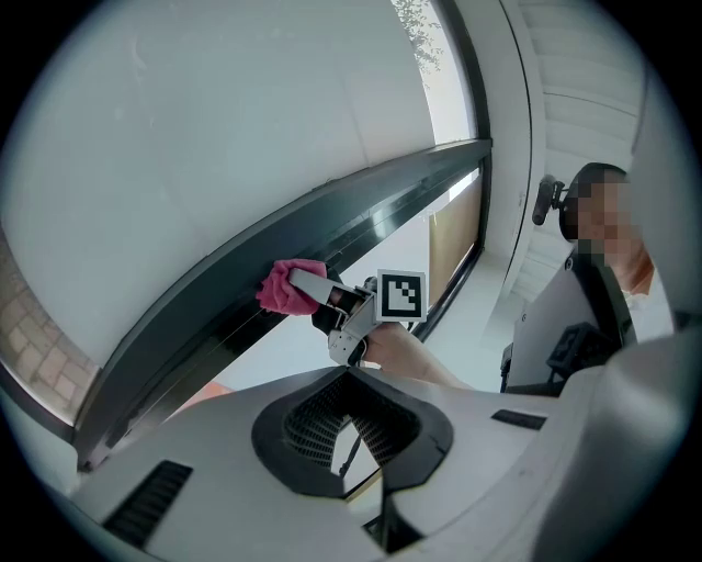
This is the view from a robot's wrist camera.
### More than 50cm between the camera and the point at (330, 316)? (Y/N)
N.

### What's the camera's distance to the cloth at (286, 288)? Measure in centimeters. A rough figure will do. Digits only.
24

### distance from the cloth at (286, 288) to the point at (330, 296)? Measure in centimeters. A rough figure will do. Digits only.
7

### What's the range from the camera to the point at (382, 344)? Measure in centimeters. A rough figure will do. Digits only.
23

### Under 60cm from the camera, the point at (321, 316)? (Y/N)
Y.

